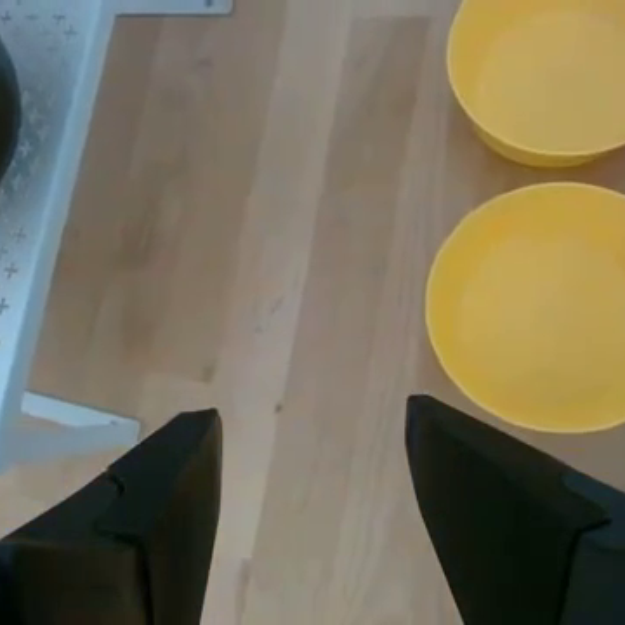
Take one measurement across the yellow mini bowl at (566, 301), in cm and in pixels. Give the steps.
Physical span ≈ 12.3 cm
Edge pixels: (566, 183), (566, 431)
Span in pixels = 431 - 183 = 248 px
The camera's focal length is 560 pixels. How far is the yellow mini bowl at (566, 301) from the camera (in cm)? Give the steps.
Distance from the camera = focal length × physical span / span in pixels = 560 × 12.3 / 248 = 27.8 cm
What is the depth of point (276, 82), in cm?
38.6
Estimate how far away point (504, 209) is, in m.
0.29
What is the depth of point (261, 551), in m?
0.35
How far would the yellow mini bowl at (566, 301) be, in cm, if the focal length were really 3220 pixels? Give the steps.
Distance from the camera = focal length × physical span / span in pixels = 3220 × 12.3 / 248 = 159.7 cm
